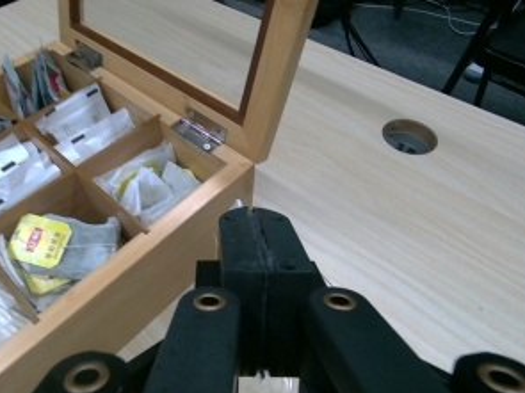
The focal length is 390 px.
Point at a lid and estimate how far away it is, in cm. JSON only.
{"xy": [207, 57], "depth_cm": 44.9}
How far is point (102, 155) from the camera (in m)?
0.25
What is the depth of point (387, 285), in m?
0.27
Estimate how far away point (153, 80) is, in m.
0.28
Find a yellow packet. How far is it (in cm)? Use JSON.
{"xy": [40, 237], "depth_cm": 22.6}
